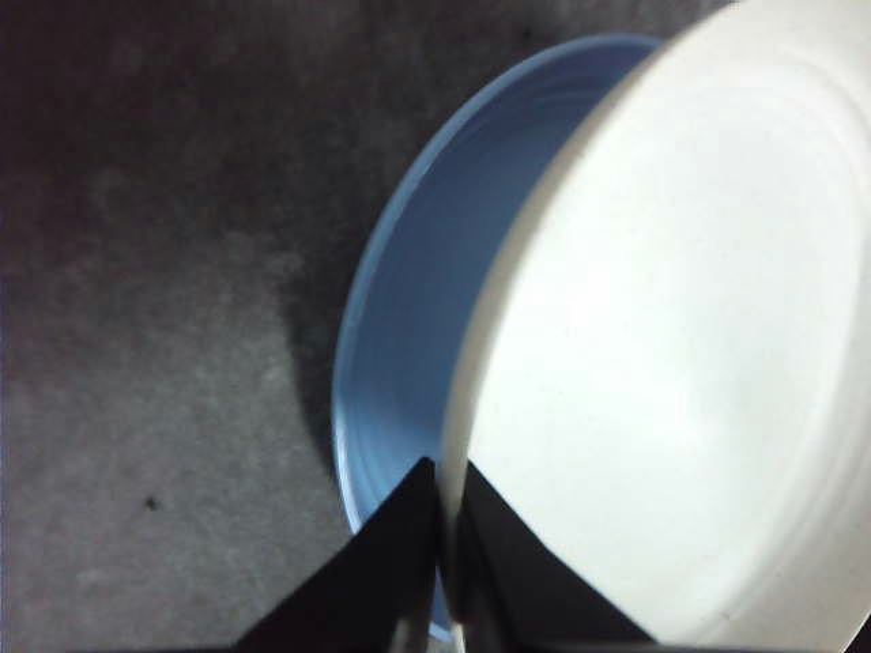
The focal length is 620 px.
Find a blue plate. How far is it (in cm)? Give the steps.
Pixel: (410, 328)
Edges: (336, 472), (566, 42)
Size in the image = sqrt((566 - 336)**2 + (472 - 42)**2) = 488 px
Actual size ~ 13.1 cm
Depth = focal length * actual size / size in the image = 620 * 13.1 / 488 = 16.6 cm
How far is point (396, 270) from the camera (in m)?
0.170
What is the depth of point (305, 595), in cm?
7.7
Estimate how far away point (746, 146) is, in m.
0.149
